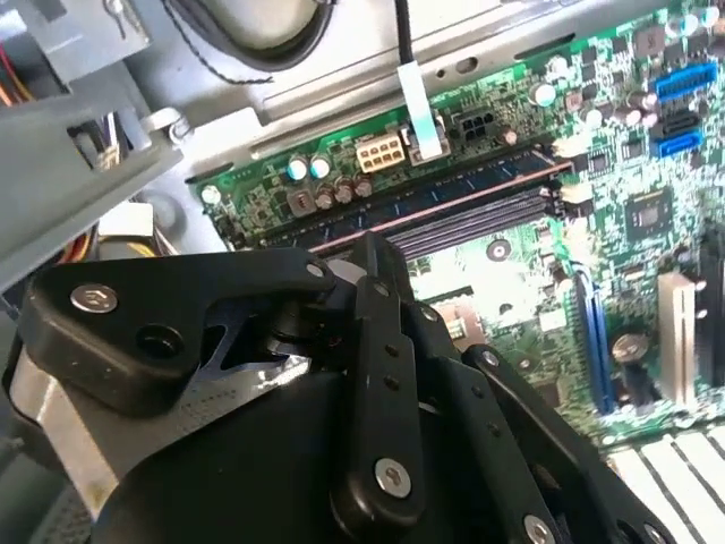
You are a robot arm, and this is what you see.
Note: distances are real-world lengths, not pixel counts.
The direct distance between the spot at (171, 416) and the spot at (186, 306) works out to 1.9 cm.
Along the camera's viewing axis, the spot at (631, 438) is 28.5 cm out.
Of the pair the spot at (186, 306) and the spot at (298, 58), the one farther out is the spot at (298, 58).
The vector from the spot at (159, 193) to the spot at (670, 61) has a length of 23.1 cm.
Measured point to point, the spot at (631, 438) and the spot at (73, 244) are 33.0 cm apart.
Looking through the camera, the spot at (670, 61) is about 18.1 cm away.
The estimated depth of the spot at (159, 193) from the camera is 21.4 cm.
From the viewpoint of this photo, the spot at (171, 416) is 7.0 cm away.
